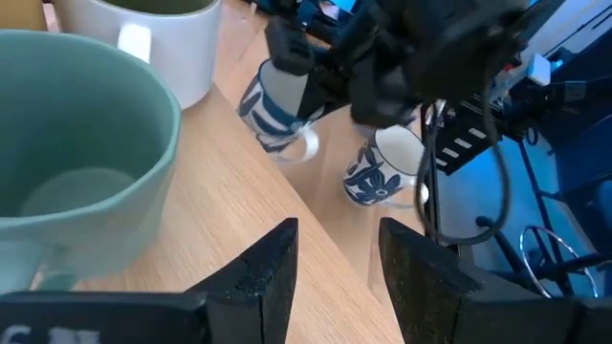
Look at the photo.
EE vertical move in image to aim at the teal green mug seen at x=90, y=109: up
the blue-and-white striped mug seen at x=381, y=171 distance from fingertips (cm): 29.4
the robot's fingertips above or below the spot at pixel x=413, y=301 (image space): above
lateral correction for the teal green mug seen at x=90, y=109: left
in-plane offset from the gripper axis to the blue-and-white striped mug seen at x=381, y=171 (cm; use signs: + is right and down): (8.0, 7.4)
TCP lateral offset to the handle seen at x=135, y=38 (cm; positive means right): -10.5
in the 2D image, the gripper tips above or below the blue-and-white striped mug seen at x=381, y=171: below
